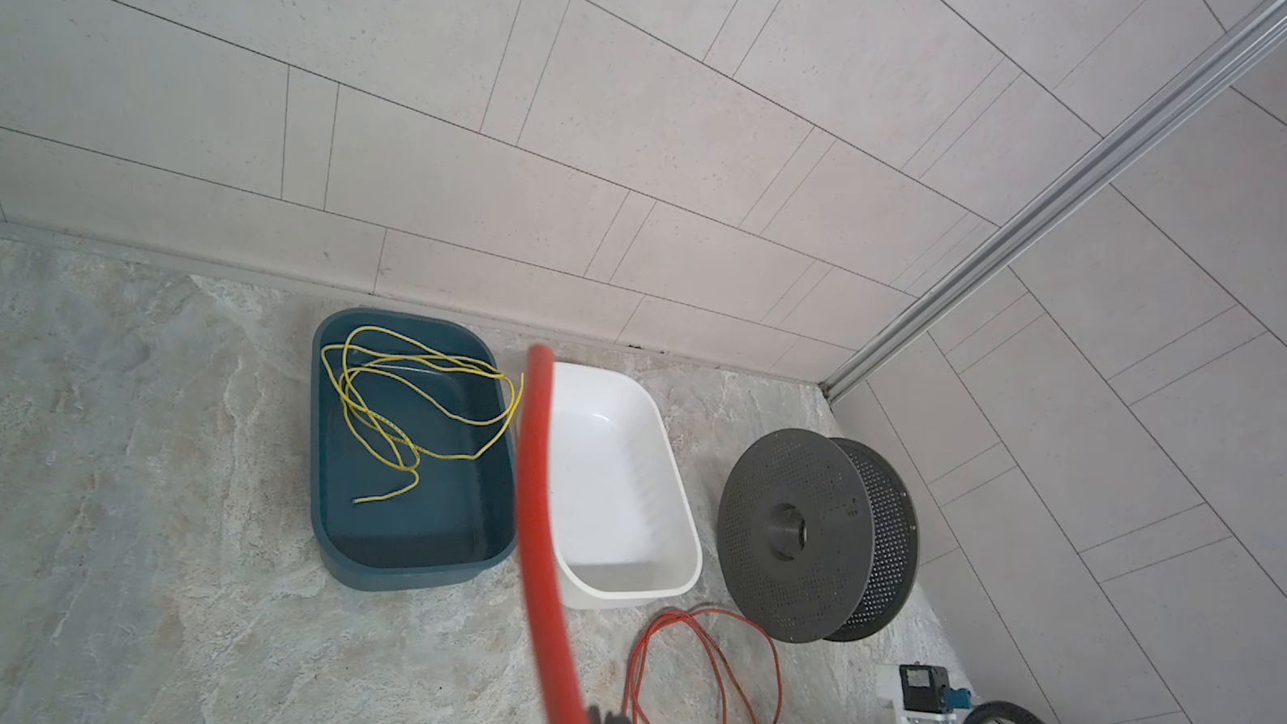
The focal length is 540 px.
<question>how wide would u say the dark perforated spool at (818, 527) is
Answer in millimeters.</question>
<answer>around 199 mm</answer>
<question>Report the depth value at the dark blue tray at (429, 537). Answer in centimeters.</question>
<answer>around 47.9 cm</answer>
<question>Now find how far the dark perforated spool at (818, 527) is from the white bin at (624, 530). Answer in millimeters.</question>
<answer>around 195 mm</answer>
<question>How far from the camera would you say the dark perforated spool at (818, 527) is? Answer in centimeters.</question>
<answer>around 51.6 cm</answer>
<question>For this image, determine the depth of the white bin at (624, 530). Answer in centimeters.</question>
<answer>around 58.6 cm</answer>
